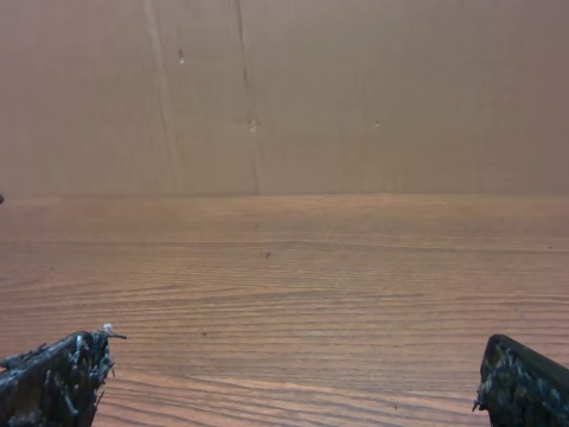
I'd like the distance from the camera to the plain brown board at column 395, row 95.
approximately 553 mm
how far away is the spot at pixel column 427, row 80 from the camera in this shot
approximately 537 mm
Distance, the plain brown board at column 395, row 95 to the spot at pixel column 454, row 242?
approximately 230 mm
Does the spot at pixel column 162, row 365 or the spot at pixel column 18, row 410 sit farther from the camera?
the spot at pixel column 162, row 365
Find out if the spot at pixel column 292, row 223 is farther than 1000 mm from the camera
Answer yes or no.
no
Distance from camera: which is greater, the spot at pixel column 454, row 242 or the spot at pixel column 101, row 34?
the spot at pixel column 101, row 34
What is the depth value of the spot at pixel column 507, row 180?
approximately 574 mm
How far is the spot at pixel column 18, row 410 to the spot at pixel column 162, row 365?
approximately 289 mm
